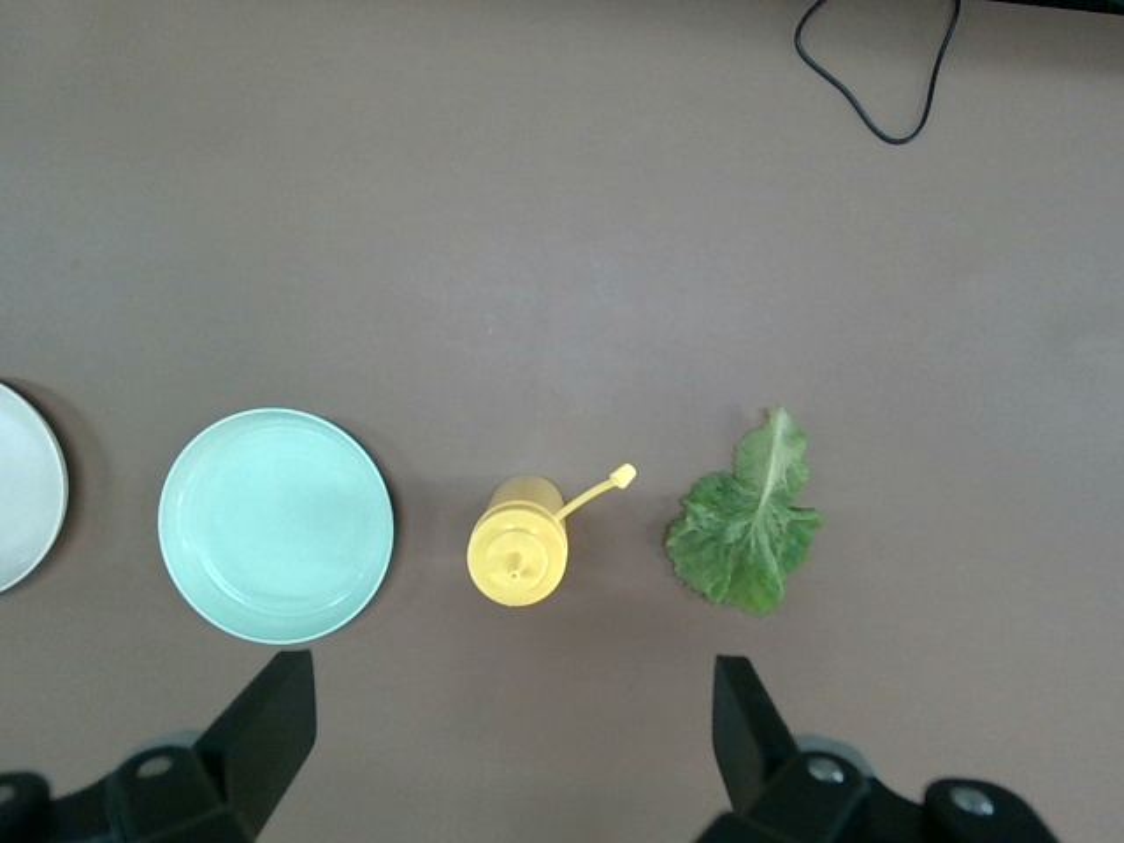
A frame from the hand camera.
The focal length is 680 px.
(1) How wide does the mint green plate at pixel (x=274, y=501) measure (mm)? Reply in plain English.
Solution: The mint green plate at pixel (x=274, y=501) is roughly 199 millimetres across.
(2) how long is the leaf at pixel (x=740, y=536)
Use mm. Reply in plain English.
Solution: The overall length of the leaf at pixel (x=740, y=536) works out to 160 millimetres.
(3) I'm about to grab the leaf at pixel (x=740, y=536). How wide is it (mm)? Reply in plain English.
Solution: A grasp on the leaf at pixel (x=740, y=536) requires a jaw opening of about 107 millimetres.
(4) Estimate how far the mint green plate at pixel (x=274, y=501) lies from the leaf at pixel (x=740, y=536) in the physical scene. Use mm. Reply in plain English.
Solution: The mint green plate at pixel (x=274, y=501) lies at a distance from the leaf at pixel (x=740, y=536) of about 395 millimetres.
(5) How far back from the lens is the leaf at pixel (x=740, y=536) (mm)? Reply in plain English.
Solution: The leaf at pixel (x=740, y=536) has a depth from the camera of 564 millimetres.
